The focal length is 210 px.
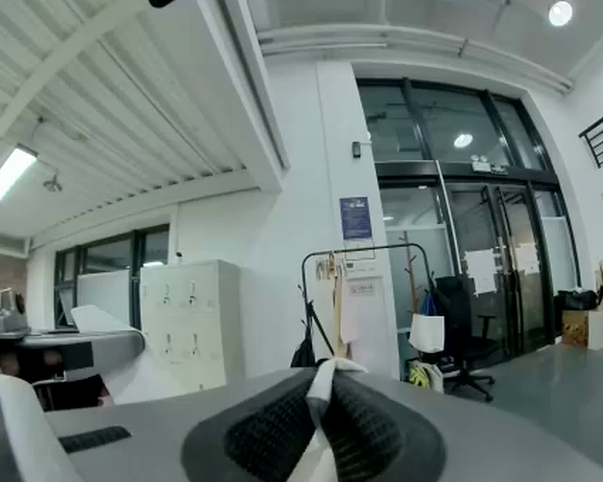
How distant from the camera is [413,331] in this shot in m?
1.592

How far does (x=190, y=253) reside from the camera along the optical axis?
7.747 ft

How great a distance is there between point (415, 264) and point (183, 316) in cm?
253.6

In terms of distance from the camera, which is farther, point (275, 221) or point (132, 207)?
point (132, 207)

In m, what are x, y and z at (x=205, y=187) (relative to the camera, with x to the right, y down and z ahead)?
(-1.139, -0.637, 2.444)

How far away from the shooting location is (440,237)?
2.400 m

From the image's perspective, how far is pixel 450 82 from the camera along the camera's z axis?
9.568ft

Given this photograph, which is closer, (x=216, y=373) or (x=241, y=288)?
(x=216, y=373)

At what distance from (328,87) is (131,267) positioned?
12.496 feet

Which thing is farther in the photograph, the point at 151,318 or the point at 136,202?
the point at 136,202

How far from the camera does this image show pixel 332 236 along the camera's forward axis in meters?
2.189

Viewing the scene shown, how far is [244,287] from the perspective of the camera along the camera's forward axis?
219.2 centimetres

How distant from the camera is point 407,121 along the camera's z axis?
296.3cm

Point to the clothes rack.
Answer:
(356,301)

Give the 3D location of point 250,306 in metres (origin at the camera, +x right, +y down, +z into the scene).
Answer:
(-0.535, 0.674, 2.133)

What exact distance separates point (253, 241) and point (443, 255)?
229.1 cm

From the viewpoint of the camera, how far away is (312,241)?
220.5 cm

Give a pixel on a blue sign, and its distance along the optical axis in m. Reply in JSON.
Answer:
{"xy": [355, 217], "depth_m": 2.198}

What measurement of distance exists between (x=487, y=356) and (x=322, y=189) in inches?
94.58
